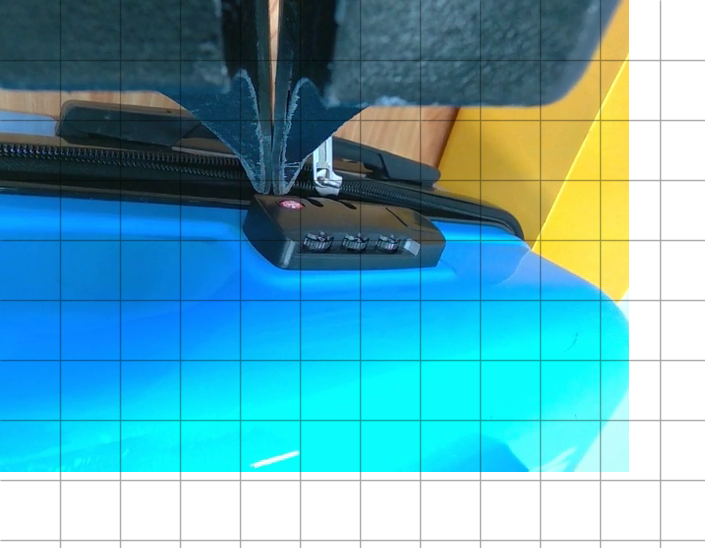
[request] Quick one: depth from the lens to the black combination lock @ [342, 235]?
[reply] 0.152 meters, roughly.
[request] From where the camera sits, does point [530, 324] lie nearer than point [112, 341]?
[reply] No
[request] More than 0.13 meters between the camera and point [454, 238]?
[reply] Yes
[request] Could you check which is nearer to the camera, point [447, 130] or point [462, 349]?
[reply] Point [462, 349] is closer to the camera.
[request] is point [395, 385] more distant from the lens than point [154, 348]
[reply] Yes
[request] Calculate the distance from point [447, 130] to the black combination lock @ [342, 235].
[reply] Best guess: 0.279 meters.
